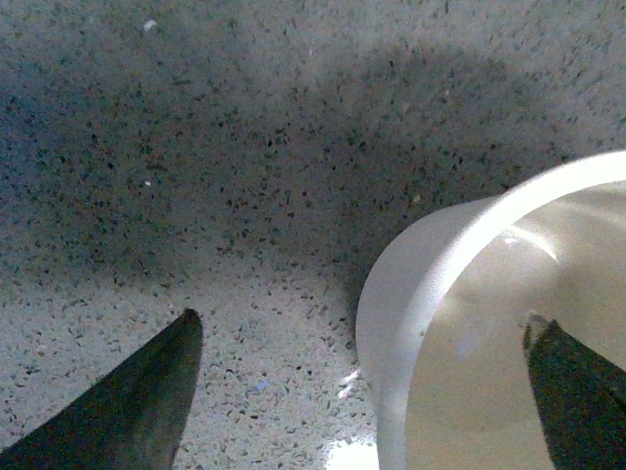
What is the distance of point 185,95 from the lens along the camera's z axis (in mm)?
148

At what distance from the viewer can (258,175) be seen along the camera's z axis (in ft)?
0.492

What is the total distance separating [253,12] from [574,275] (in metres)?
0.140

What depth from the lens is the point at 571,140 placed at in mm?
154

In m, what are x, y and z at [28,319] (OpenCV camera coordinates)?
(-0.096, 0.029, 0.149)

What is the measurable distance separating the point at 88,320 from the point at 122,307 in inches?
0.49

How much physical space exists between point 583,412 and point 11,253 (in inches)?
6.57

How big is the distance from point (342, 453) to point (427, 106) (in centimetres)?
12.4

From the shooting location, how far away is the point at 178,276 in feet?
0.492

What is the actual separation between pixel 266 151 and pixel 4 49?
93mm

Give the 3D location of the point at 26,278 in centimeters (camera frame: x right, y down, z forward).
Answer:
(-9.6, 1.5, 14.8)

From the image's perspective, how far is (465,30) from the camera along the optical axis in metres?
0.151

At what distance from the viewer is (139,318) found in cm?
15.0

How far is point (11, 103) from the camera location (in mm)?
148

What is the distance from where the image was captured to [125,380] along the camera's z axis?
77 mm

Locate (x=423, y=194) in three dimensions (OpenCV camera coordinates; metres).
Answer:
(0.038, -0.014, 0.152)

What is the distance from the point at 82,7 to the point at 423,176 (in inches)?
5.06

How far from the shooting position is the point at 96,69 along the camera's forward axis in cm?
14.7
